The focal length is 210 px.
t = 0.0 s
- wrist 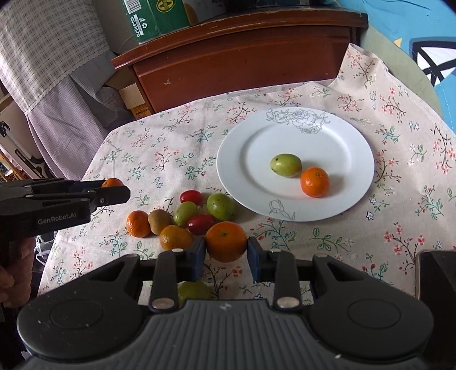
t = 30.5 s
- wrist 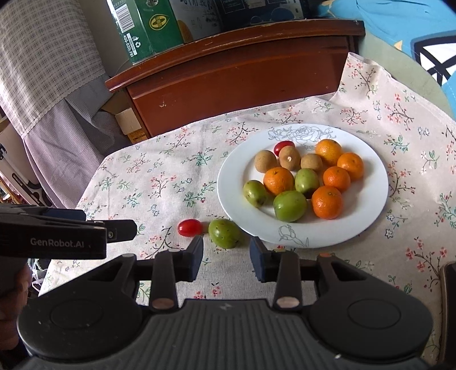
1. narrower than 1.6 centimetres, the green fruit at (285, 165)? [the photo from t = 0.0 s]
no
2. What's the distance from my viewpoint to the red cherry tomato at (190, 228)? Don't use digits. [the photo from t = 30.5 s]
twenty-two centimetres
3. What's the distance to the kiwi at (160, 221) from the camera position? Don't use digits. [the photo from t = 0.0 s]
twenty-three centimetres
